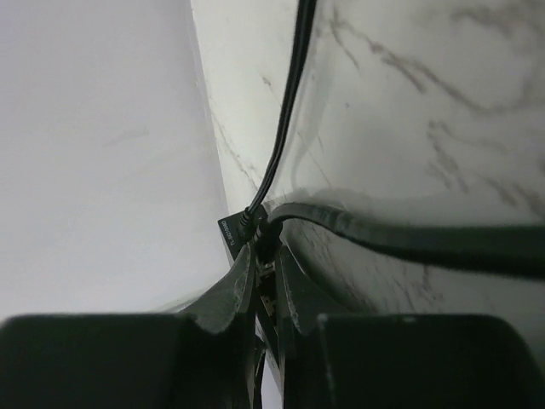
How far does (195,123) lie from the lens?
10.36 inches

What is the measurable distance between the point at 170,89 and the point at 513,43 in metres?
0.223

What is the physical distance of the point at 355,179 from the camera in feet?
0.236

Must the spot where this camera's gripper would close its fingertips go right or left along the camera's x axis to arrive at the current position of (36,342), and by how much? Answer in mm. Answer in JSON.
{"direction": "left", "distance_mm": 22}

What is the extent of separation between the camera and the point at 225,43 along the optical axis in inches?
5.19

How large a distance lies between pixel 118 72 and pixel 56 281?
29.4 cm

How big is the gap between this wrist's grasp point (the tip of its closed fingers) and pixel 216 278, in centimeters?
51.8

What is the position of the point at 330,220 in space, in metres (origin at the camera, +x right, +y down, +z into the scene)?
(0.016, 0.004, 0.087)

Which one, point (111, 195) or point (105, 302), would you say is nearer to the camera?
point (111, 195)

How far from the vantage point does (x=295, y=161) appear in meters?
0.103

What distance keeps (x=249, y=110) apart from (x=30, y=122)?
15.5cm

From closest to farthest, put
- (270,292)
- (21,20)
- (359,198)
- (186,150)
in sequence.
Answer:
(359,198) < (270,292) < (21,20) < (186,150)

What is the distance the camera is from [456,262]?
4.9 centimetres

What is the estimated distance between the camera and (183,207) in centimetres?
36.4

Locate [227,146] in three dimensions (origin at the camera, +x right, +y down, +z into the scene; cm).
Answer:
(-2.8, -3.8, 21.7)

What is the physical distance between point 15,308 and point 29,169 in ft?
0.831

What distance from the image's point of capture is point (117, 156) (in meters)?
0.257

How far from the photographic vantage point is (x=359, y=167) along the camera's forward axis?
6.9cm

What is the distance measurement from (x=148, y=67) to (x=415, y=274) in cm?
20.1

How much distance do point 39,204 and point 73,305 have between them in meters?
0.260

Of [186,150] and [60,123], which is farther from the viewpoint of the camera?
[186,150]

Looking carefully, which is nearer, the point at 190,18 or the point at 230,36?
the point at 230,36

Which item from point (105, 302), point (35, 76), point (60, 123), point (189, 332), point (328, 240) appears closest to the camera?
point (189, 332)

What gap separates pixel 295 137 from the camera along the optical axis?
3.81 inches

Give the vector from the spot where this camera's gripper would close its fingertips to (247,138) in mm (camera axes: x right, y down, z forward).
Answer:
(-9, -52, 6)

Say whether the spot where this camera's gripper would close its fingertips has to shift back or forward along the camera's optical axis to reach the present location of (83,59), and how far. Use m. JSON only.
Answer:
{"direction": "forward", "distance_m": 0.034}

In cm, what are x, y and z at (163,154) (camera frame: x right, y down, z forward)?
(-8.9, -4.2, 27.8)
